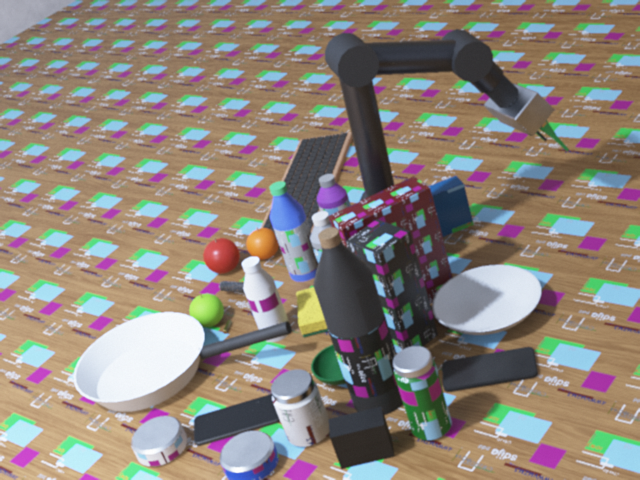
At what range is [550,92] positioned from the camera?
2369 millimetres

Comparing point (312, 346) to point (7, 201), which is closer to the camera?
point (312, 346)

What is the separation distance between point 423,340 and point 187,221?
2.569ft

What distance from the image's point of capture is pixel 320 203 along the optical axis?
204.5 cm

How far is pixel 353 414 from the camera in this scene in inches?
60.59

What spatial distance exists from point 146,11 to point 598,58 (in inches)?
73.01

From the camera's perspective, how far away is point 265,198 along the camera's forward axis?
2.316 m

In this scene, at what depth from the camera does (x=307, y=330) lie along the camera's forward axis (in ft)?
6.013

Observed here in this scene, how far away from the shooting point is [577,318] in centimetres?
168.4

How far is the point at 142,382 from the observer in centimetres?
185.4

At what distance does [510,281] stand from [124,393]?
27.29 inches

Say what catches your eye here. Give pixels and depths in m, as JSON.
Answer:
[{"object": "bottle", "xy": [263, 296], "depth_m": 1.806}, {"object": "pan", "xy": [153, 359], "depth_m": 1.905}]

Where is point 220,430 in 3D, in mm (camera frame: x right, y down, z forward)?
(-158, 303, 1679)

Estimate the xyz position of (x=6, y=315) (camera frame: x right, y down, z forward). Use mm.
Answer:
(-651, 157, 2194)

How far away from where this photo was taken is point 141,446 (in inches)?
65.20

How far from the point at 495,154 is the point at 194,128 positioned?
890mm

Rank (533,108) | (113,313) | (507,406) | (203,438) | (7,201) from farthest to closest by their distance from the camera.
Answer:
(7,201)
(113,313)
(533,108)
(203,438)
(507,406)

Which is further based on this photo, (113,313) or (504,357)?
(113,313)
